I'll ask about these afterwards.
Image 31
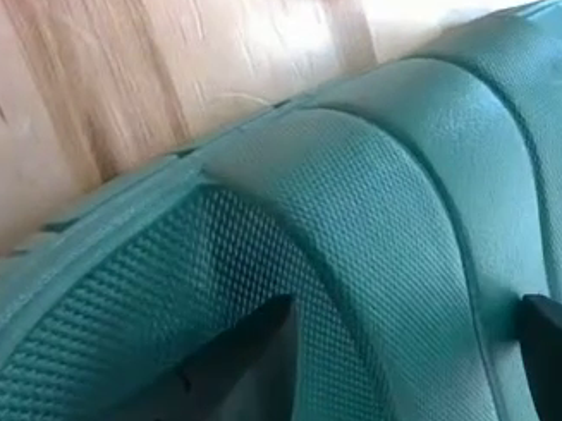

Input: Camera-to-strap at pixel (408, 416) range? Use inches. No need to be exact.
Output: 4 in
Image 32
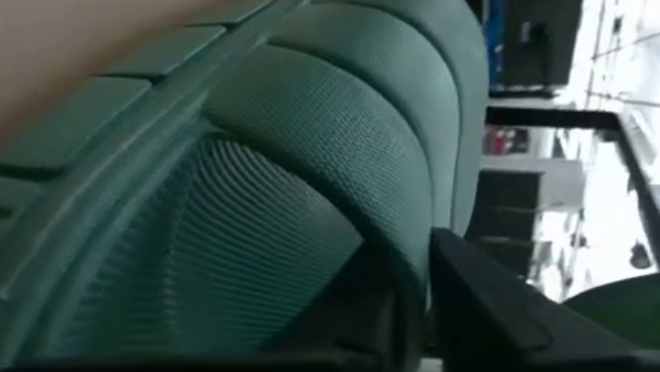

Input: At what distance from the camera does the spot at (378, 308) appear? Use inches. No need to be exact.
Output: 3 in
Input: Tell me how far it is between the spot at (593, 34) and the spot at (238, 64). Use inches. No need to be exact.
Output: 183 in
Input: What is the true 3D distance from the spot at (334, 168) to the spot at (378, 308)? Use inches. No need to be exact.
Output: 1 in
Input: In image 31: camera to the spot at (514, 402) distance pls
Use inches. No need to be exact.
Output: 4 in
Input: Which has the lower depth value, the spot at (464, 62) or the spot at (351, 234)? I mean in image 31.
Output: The spot at (351, 234)
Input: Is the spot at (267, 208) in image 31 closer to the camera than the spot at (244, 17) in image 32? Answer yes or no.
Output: Yes
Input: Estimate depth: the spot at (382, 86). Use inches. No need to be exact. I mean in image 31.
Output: 4 in
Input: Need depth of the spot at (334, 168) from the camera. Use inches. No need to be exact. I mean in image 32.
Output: 4 in
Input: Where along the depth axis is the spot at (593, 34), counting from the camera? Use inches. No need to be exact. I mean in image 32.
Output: 156 in
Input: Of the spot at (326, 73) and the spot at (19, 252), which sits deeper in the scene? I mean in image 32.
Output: The spot at (326, 73)
